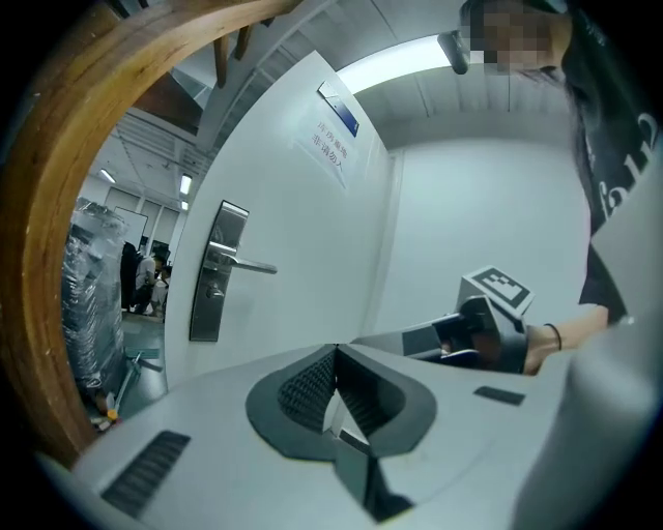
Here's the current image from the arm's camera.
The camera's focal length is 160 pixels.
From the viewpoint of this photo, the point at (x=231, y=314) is 0.35 meters away.
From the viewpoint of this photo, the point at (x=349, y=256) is 0.72 meters away.
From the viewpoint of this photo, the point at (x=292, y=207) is 0.46 meters away.
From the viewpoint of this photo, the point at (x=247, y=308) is 0.39 meters away.
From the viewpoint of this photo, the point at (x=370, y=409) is 0.07 meters away.
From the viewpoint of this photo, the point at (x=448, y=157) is 0.80 meters away.
